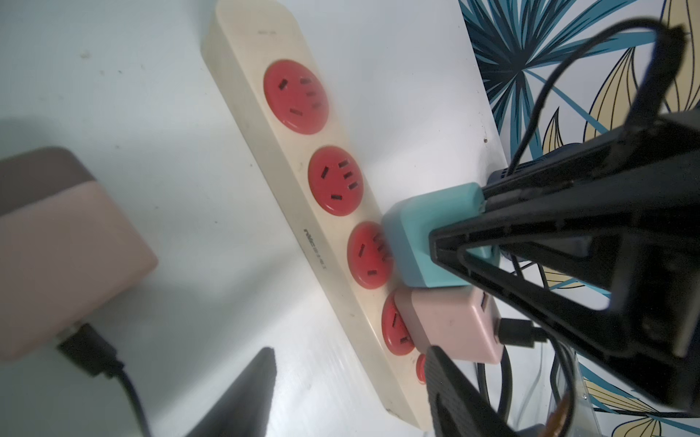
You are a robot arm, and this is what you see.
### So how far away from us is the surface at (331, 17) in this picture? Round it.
20 centimeters.

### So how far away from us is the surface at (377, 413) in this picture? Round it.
16 centimeters.

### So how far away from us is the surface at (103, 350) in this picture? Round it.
8 centimeters.

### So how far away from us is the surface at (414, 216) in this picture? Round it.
12 centimeters.

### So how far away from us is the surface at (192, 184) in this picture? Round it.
12 centimeters.

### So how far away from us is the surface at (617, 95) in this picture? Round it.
34 centimeters.

